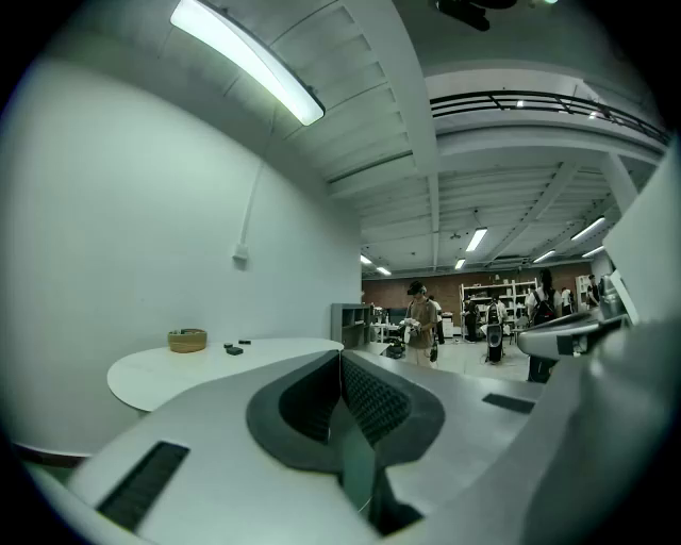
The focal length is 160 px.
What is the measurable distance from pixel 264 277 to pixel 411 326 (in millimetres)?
1881

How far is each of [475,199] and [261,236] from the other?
3.049 meters

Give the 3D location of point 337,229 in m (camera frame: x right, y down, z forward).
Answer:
(-0.030, -0.581, 2.089)

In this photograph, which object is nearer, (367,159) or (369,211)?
(367,159)

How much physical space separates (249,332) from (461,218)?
3.698m

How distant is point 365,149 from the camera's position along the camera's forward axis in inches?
56.91

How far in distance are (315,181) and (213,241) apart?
4.421 ft

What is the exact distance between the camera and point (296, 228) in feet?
4.699

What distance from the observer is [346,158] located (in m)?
1.567

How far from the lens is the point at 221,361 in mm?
543

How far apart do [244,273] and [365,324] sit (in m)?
1.937

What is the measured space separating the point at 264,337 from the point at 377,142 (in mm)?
2042

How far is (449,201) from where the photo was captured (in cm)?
219.6

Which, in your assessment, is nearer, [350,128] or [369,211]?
[350,128]

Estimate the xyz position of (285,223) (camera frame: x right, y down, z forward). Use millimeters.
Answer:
(-472, -436, 1324)

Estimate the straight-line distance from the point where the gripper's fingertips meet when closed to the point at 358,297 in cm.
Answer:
242.0

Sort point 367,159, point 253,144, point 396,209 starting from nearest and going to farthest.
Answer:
point 253,144
point 367,159
point 396,209

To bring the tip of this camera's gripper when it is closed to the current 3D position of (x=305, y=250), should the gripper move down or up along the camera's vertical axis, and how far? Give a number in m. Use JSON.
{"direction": "up", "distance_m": 0.272}

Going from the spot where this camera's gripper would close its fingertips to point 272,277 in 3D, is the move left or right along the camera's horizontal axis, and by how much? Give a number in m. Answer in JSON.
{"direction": "left", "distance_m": 0.524}

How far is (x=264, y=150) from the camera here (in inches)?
43.63

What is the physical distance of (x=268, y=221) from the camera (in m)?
1.169

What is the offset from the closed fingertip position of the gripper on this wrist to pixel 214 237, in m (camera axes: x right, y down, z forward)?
(-0.766, -0.267, 0.707)

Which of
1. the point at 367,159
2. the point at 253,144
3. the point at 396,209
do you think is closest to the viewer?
the point at 253,144

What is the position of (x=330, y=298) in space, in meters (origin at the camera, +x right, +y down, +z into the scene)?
(-0.111, 0.293, 1.831)

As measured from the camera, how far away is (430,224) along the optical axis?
294.2cm

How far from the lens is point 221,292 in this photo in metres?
0.844
